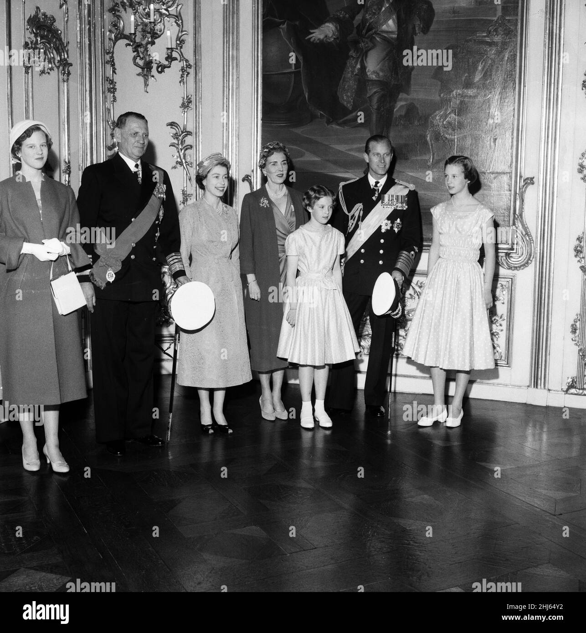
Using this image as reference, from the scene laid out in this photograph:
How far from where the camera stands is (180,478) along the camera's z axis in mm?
3652

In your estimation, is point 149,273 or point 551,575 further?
point 149,273

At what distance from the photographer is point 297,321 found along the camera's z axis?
175 inches

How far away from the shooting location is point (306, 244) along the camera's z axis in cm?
444

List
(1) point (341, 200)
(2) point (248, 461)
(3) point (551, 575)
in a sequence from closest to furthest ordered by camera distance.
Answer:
(3) point (551, 575), (2) point (248, 461), (1) point (341, 200)

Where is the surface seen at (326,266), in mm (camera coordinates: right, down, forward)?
(198, -302, 4453)

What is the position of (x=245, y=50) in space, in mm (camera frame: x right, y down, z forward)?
(-368, -2073, 5789)

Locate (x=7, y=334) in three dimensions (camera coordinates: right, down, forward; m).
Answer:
(-1.39, 0.09, 3.60)

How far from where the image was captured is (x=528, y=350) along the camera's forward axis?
17.8 ft

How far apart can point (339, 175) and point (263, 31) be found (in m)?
1.27

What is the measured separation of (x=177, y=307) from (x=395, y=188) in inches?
66.1

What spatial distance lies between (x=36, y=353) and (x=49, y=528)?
36.5 inches

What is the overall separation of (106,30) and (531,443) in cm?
432

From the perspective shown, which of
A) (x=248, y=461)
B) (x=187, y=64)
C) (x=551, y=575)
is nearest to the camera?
(x=551, y=575)

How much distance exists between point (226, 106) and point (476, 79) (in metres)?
1.91

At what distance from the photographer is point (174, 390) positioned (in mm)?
5574

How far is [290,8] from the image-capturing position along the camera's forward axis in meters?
5.69

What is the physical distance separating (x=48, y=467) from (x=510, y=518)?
2.25 meters

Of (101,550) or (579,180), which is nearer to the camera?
(101,550)

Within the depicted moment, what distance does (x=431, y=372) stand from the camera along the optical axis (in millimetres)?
4746

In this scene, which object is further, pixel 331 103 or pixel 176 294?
pixel 331 103

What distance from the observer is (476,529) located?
3.07 meters
